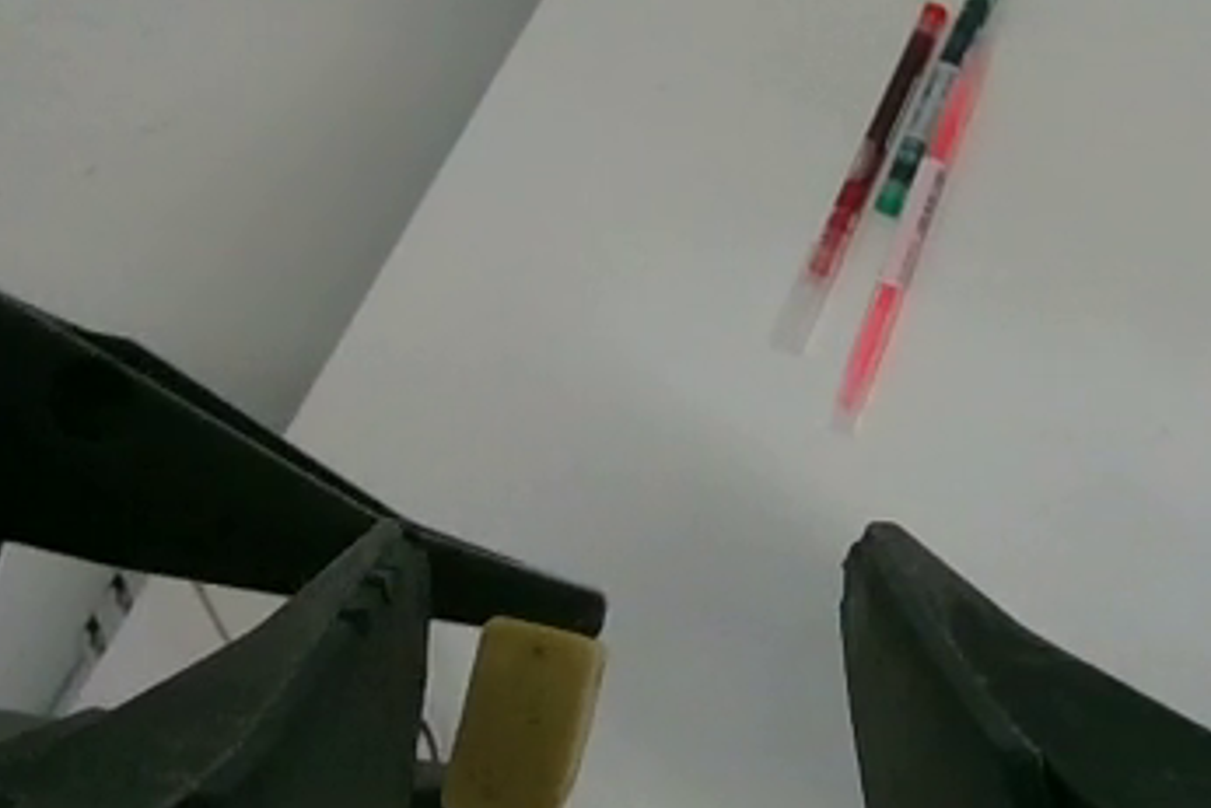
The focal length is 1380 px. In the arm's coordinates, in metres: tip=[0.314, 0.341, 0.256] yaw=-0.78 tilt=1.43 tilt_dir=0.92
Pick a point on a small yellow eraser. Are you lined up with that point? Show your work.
Small yellow eraser: pixel (533, 697)
Where the gripper would land if it went straight down: (636, 557)
Error right in the image ~ -0.017 m
Error up in the image ~ -0.011 m
Image right, in the arm's axes = (cos(yaw), sin(yaw)) = (cos(-0.78), sin(-0.78)) = (0.711, -0.703)
Image up, in the arm's axes = (-sin(yaw), cos(yaw)) = (0.703, 0.711)
Move = error right * image right + error up * image up = -0.017 * (0.711, -0.703) + (-0.011) * (0.703, 0.711) = (-0.020, 0.004) m
New position = tip + move = (0.314, 0.341) + (-0.020, 0.004) = (0.294, 0.345) m
Distance to move = sqrt((-0.020)**2 + 0.004**2) = 0.02040 m
Lined up (within 0.02 m)? 0.02040 >= 0.02, so no
